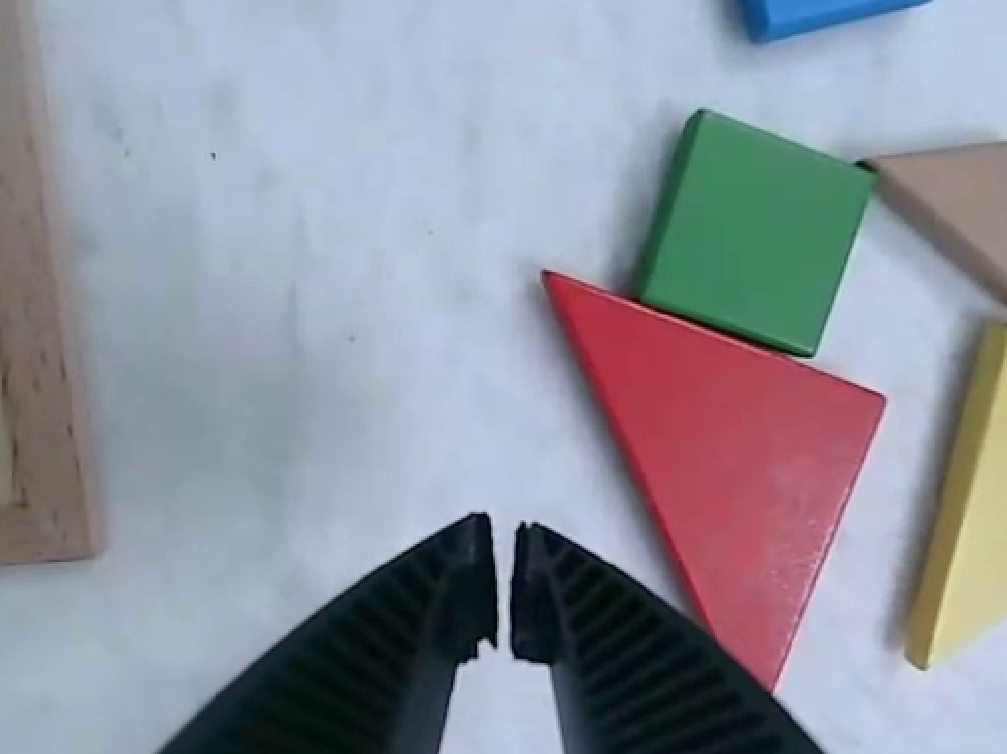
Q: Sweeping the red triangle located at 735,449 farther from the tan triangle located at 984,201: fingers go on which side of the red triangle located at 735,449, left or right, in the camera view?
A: right
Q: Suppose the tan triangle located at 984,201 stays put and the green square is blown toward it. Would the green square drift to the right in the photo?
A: yes
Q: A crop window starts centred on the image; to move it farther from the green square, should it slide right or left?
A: left
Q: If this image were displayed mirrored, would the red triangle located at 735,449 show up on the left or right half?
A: left
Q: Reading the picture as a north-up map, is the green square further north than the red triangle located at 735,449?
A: yes
